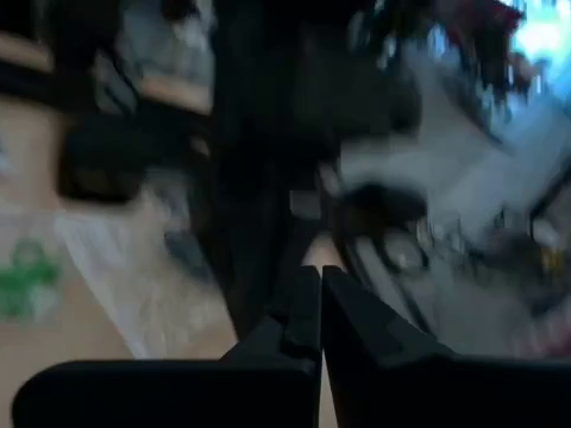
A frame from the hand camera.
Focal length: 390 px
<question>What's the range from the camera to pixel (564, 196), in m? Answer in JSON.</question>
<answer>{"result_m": 2.523}</answer>
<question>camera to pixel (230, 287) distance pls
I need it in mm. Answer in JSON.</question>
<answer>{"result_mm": 189}</answer>
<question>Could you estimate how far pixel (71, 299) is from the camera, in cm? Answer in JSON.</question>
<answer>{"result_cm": 32.8}</answer>
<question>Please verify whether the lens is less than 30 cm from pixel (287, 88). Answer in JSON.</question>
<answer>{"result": true}</answer>
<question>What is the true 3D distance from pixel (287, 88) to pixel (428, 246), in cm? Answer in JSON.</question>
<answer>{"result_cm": 205.1}</answer>
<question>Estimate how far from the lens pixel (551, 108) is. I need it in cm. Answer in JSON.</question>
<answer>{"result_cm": 349.5}</answer>
